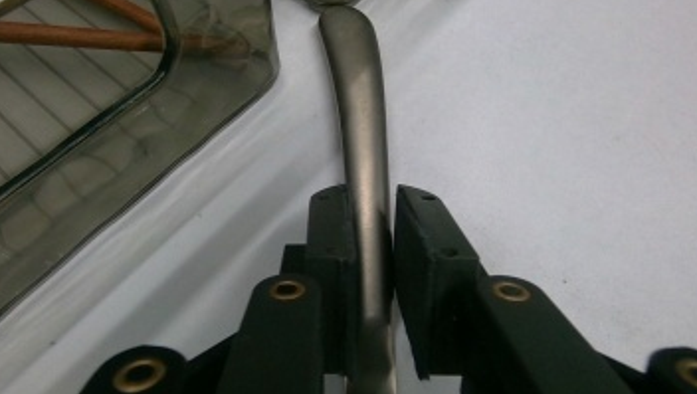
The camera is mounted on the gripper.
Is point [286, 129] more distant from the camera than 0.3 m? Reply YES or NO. NO.
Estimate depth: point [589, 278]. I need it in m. Maybe 0.112 m.
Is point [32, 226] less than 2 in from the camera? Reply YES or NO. NO.
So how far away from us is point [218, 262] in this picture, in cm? 11.1 cm from the camera.
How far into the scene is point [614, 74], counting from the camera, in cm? Close to 14.3 cm.
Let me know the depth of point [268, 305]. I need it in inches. Roughly 2.6 in from the viewpoint.
